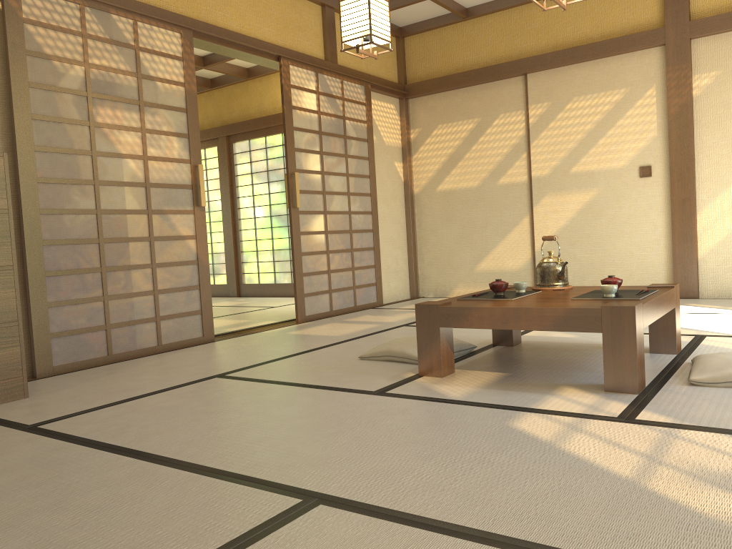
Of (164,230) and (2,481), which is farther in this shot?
(164,230)

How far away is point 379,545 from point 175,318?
131 inches

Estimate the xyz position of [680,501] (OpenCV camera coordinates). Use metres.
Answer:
(0.75, 0.54, 1.51)

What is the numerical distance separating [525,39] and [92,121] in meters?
4.24

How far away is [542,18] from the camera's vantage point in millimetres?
6144

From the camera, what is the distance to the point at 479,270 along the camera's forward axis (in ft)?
22.2

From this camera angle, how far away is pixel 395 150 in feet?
22.9

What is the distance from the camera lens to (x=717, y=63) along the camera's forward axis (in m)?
5.33

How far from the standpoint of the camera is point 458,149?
6.79 metres

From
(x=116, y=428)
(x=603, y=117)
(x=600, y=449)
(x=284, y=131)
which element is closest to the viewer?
(x=600, y=449)

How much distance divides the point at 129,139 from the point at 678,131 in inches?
176

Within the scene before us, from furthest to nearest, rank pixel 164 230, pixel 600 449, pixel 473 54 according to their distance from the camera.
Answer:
pixel 473 54
pixel 164 230
pixel 600 449

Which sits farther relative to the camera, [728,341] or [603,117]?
[603,117]

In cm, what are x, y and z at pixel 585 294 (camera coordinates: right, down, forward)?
(105, 10, 303)

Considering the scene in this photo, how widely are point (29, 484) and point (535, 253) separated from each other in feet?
17.4

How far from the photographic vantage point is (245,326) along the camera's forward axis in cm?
543

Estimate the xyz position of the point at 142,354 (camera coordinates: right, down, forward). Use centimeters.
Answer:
(-147, 53, 418)

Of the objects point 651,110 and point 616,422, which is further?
point 651,110

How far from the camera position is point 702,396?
2.41 meters

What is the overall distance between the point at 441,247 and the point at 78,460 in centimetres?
530

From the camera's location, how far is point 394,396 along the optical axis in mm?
2694

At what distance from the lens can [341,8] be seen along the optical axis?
379cm

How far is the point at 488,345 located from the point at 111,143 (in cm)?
268
